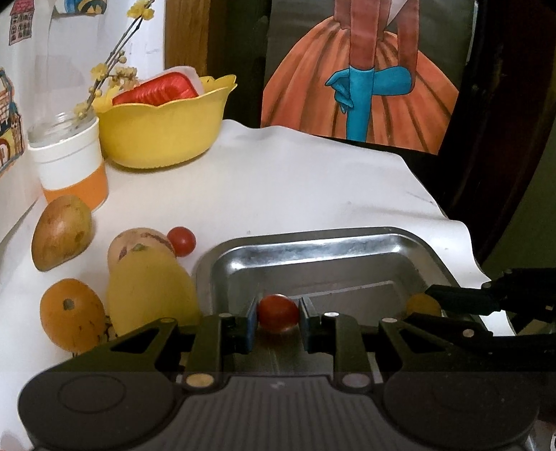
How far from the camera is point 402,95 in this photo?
2.091ft

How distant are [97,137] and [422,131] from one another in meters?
0.83

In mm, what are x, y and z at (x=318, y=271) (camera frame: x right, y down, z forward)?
(32, 36, 207)

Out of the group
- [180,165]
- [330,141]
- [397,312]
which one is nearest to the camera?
[397,312]

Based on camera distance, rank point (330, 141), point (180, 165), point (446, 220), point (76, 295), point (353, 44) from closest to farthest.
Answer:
point (76, 295), point (446, 220), point (180, 165), point (330, 141), point (353, 44)

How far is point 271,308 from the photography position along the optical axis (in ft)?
0.47

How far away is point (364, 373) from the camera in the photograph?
0.06 metres

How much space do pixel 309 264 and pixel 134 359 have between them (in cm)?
16.3

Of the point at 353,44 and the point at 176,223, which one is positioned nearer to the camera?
the point at 176,223

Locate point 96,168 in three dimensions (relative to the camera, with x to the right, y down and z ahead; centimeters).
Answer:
(-18.7, -6.2, 22.5)

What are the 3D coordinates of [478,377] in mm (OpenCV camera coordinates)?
(52, 38, 45)

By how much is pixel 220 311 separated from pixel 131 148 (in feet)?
0.72

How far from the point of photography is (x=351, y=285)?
0.20 m

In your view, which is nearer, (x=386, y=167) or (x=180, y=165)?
(x=180, y=165)

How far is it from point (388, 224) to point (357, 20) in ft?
1.90

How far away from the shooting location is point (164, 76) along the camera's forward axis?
0.25 meters

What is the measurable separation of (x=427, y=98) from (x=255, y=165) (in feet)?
2.09

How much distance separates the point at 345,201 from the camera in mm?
299

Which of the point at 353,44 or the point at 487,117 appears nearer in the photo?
the point at 353,44

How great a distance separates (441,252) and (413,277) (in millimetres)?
64

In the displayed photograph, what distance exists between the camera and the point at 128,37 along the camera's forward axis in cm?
20.6

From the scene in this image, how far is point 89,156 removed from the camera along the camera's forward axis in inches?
8.21

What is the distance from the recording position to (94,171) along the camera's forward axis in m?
0.22
